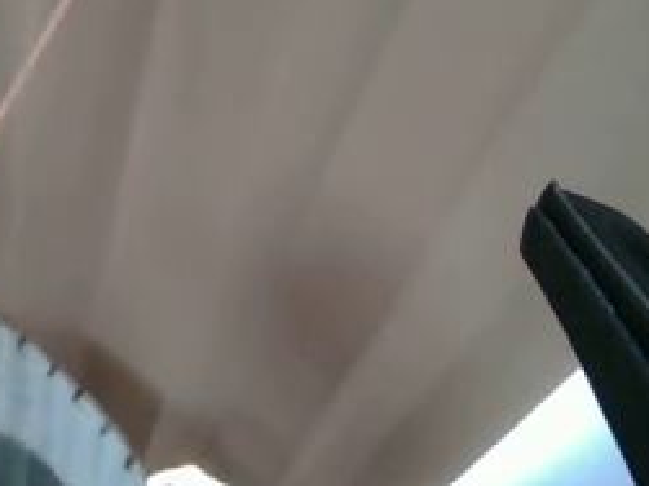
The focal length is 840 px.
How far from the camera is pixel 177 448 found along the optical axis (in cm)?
111.1

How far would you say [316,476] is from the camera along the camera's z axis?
1.193 metres

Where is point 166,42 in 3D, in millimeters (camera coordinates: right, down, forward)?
(-121, -153, 631)

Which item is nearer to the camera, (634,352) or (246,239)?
(634,352)

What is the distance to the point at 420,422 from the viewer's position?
1.049 metres

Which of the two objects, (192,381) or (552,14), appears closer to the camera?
(552,14)

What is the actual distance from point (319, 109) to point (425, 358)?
39.2 cm

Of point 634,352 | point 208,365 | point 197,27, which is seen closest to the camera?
point 634,352

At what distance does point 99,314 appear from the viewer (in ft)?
2.872

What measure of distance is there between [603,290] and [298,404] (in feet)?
3.000

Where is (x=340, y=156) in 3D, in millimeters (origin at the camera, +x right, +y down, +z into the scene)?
(11, -77, 767)

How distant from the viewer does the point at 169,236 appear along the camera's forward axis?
812 mm

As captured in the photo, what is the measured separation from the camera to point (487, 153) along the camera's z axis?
768mm

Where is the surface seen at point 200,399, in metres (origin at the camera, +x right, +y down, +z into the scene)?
(-0.156, 0.196, 1.037)

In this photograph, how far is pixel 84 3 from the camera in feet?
1.924

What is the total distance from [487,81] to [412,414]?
0.476 meters

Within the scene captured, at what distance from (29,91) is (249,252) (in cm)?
29.6

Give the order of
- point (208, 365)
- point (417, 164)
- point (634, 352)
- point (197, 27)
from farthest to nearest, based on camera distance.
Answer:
point (208, 365) > point (417, 164) > point (197, 27) > point (634, 352)

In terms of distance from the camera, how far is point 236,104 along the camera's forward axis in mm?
698

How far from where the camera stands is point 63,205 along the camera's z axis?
74.0 cm

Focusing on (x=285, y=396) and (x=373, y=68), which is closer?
(x=373, y=68)

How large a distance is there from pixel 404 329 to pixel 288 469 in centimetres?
34.1

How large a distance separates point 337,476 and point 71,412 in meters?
0.581
